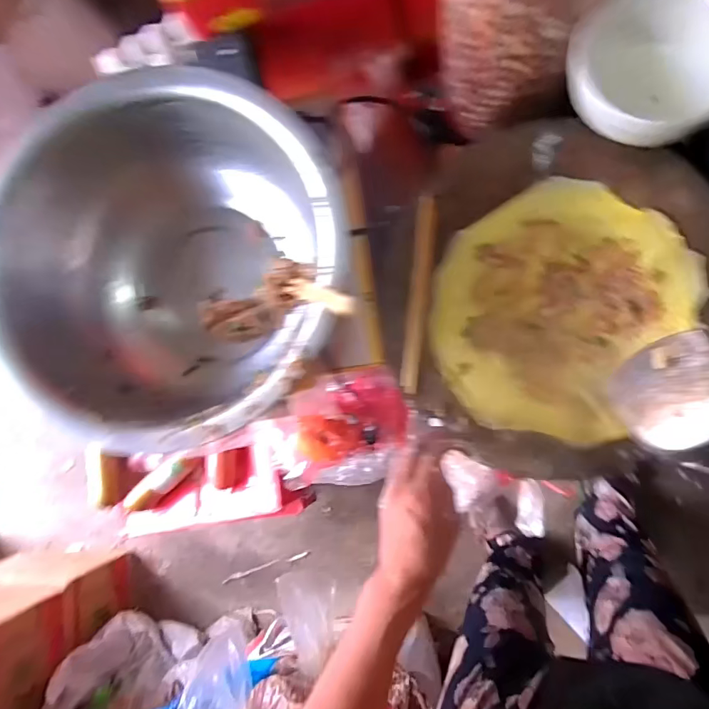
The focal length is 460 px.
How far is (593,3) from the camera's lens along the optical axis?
402mm

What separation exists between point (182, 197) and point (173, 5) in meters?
0.18

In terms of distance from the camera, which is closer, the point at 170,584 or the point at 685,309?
the point at 685,309

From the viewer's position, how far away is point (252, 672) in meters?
0.92

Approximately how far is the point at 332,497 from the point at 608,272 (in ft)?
3.16

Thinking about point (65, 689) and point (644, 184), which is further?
point (65, 689)

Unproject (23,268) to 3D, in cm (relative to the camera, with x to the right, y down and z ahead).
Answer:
(-29.7, -7.8, 44.8)

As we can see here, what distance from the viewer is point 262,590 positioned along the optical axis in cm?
132.2

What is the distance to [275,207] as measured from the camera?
470mm

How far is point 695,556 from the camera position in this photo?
3.198 feet

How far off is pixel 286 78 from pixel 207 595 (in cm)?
133.0

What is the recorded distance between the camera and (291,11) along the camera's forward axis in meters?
0.53

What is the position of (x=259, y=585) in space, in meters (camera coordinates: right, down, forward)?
(-0.261, 0.657, 1.324)

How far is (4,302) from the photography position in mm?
436

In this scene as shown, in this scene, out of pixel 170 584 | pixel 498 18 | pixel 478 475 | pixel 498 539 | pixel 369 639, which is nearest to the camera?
pixel 369 639

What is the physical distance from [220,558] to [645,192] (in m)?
1.33

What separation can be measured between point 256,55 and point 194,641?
4.191 feet

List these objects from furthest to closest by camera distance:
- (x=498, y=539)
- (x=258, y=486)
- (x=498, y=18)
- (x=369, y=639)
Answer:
(x=498, y=539) → (x=258, y=486) → (x=498, y=18) → (x=369, y=639)

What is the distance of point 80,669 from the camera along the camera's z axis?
3.629 feet

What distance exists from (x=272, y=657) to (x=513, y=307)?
3.020 feet

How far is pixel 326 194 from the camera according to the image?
0.39 meters

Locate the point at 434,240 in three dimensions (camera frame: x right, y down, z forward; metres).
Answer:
(0.092, -0.128, 0.503)

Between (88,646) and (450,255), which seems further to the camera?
(88,646)
